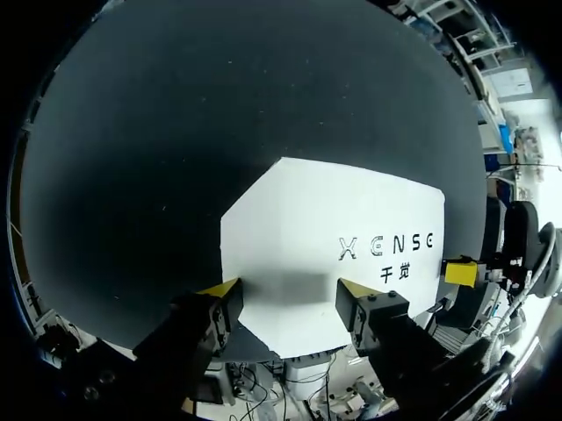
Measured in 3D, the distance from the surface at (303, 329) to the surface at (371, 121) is 0.215 meters.
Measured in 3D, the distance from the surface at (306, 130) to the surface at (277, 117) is 0.029 meters.
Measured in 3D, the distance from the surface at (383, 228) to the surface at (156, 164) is 0.196 meters.
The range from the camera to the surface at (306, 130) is 0.155 meters.
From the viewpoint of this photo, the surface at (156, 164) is 0.122 meters away.
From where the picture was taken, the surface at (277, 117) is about 0.147 meters away.
